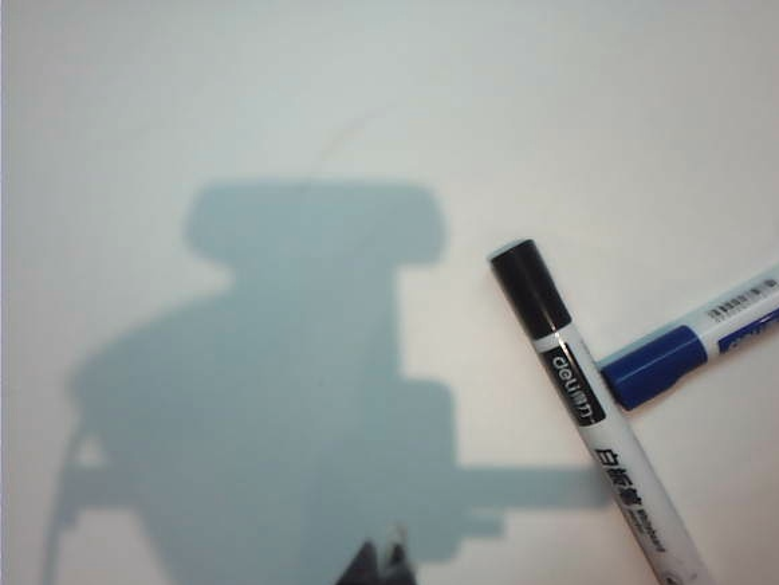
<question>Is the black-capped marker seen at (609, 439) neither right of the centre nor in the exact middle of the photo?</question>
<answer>no</answer>
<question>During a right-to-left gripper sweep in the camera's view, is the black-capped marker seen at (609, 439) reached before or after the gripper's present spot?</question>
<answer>before</answer>
